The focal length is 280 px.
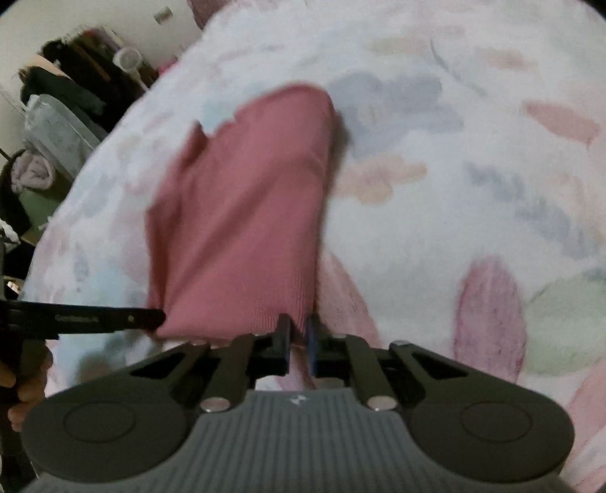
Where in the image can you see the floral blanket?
[454,189]

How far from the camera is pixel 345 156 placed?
0.24 metres

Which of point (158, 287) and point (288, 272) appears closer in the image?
point (288, 272)

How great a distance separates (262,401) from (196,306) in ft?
0.46

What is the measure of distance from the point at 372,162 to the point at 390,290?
115mm

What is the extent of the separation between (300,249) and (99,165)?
0.79m

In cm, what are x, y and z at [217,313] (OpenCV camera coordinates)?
(-5.2, 3.6, 17.2)

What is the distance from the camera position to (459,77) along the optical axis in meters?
0.23

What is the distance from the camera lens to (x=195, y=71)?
0.73m

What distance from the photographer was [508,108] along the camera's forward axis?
18.8cm

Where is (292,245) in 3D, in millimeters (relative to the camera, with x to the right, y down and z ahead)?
(-4, -7, 182)

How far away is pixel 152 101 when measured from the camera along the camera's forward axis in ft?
2.49

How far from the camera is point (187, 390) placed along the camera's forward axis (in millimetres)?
66

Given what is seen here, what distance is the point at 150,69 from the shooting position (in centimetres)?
198.8

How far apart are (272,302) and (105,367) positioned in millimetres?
212

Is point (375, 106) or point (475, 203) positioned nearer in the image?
point (475, 203)

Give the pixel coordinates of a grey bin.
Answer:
(61, 125)

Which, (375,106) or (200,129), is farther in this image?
(200,129)

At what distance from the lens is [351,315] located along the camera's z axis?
14.9 cm
